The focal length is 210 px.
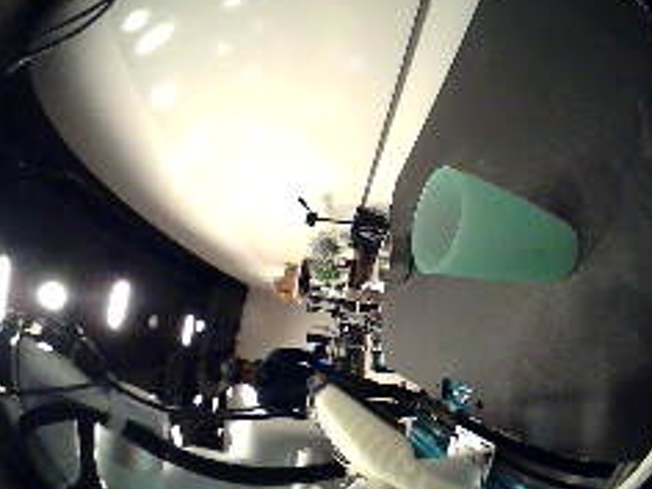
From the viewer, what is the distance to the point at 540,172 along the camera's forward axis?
186 millimetres

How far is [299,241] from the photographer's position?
2.26 metres

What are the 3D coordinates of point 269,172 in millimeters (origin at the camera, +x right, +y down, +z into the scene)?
(-369, -459, 1311)

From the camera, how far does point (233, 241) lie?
8.315 ft

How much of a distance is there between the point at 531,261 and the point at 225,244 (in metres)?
2.95

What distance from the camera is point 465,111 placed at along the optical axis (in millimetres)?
406

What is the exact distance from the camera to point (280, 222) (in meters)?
1.91

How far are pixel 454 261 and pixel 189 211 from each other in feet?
7.84

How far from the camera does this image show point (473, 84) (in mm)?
354

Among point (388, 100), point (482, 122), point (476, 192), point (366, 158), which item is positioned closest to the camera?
point (476, 192)

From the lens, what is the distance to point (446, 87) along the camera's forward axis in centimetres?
52.2

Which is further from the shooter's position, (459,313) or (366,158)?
(366,158)

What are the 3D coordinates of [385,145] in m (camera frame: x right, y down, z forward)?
(0.274, -0.475, 0.922)

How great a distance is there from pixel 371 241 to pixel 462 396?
1.59 metres

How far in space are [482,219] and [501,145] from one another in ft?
0.99

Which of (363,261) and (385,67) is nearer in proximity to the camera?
(385,67)

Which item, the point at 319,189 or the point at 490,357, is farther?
the point at 319,189

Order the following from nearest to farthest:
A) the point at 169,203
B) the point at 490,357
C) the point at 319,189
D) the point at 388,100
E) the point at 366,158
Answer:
the point at 490,357, the point at 388,100, the point at 366,158, the point at 319,189, the point at 169,203

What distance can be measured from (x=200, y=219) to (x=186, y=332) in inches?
97.33

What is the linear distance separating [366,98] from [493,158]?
624 mm

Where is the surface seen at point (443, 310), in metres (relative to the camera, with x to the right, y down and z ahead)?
(0.259, 0.150, 0.416)

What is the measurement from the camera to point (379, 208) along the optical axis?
147.4cm

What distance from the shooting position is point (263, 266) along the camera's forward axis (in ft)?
10.87
